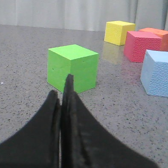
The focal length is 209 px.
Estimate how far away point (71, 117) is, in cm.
9.0
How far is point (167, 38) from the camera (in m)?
0.532
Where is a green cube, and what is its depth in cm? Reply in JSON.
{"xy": [72, 68], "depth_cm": 30.8}
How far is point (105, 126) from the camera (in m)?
0.261
